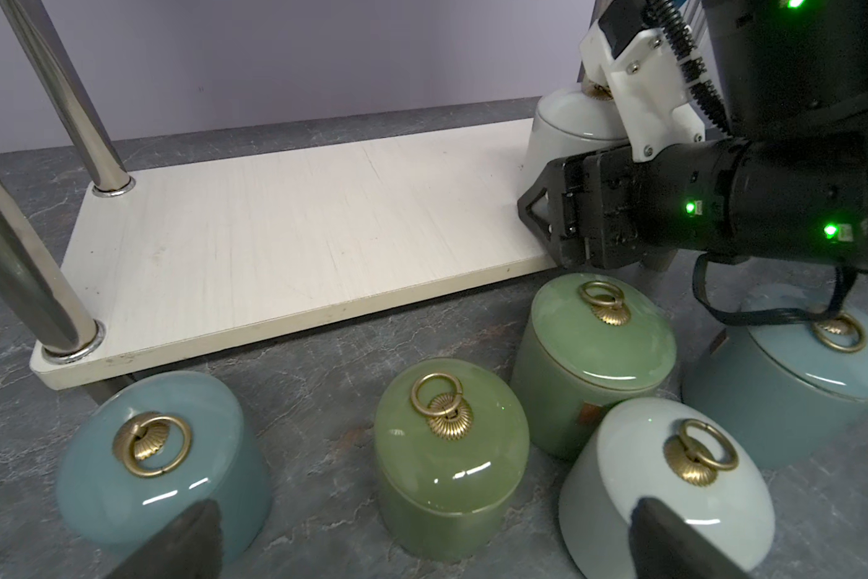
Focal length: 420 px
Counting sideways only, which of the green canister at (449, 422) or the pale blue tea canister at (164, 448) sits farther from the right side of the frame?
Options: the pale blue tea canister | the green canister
the pale blue tea canister
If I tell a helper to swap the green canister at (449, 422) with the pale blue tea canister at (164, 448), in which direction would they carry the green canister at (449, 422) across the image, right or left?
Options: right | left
left
